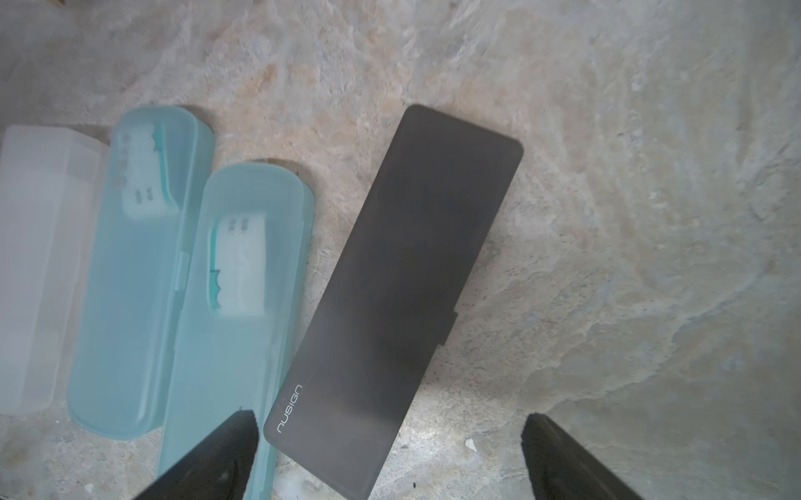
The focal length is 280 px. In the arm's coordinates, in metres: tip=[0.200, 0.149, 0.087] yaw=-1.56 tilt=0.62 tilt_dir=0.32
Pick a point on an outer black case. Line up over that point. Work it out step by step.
Outer black case: pixel (385, 316)
Spot straight below the gripper: (415, 375)
Offset right in the picture: about -0.017 m
Offset up in the picture: about 0.029 m
Picture right, in the arm's axes = (cos(yaw), sin(yaw)) = (cos(-1.56), sin(-1.56)) = (0.011, -1.000)
Picture up, in the arm's axes = (-sin(yaw), cos(yaw)) = (1.000, 0.011)
Move = offset right * picture right + offset up * picture up = -0.017 * (0.011, -1.000) + 0.029 * (1.000, 0.011) = (0.029, 0.017) m
Target = tip + move = (0.200, 0.149) + (0.029, 0.017) = (0.229, 0.166) m
Length of the move = sqrt(0.029^2 + 0.017^2) = 0.034 m
Lined up before moving (within 0.02 m)? 0.034 >= 0.02, so no
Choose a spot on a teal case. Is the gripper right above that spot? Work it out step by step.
Teal case: pixel (257, 211)
Spot straight below the gripper: (415, 375)
Offset right in the picture: about -0.105 m
Offset up in the picture: about 0.092 m
Picture right, in the arm's axes = (cos(yaw), sin(yaw)) = (cos(-1.56), sin(-1.56)) = (0.011, -1.000)
Picture up, in the arm's axes = (-sin(yaw), cos(yaw)) = (1.000, 0.011)
Move = offset right * picture right + offset up * picture up = -0.105 * (0.011, -1.000) + 0.092 * (1.000, 0.011) = (0.091, 0.106) m
Target = tip + move = (0.200, 0.149) + (0.091, 0.106) = (0.291, 0.255) m
Length of the move = sqrt(0.091^2 + 0.106^2) = 0.140 m
Lined up (within 0.02 m)? 0.140 >= 0.02, so no
